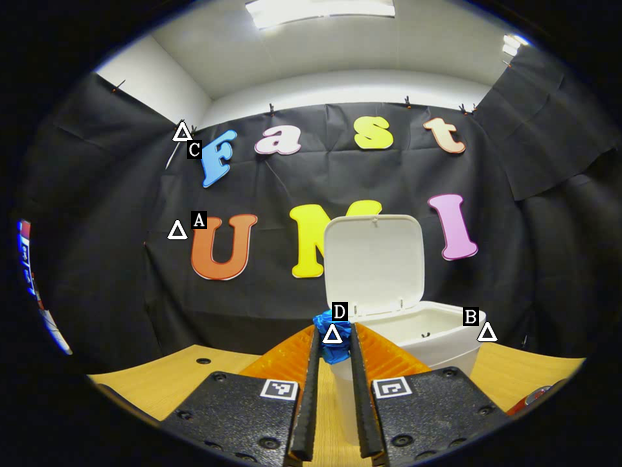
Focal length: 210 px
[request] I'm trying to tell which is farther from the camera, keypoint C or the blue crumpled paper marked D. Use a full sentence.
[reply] Seen from the camera, of keypoint C and the blue crumpled paper marked D the further one is keypoint C.
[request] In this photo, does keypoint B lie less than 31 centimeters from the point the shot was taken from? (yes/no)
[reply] no
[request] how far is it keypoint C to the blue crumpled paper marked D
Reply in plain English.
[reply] Straight-line distance, keypoint C to the blue crumpled paper marked D: 130.0 centimeters.
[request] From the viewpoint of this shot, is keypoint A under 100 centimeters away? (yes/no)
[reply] yes
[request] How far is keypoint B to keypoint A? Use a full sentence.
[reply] As the crow flies, keypoint B to keypoint A is 134.1 centimeters.
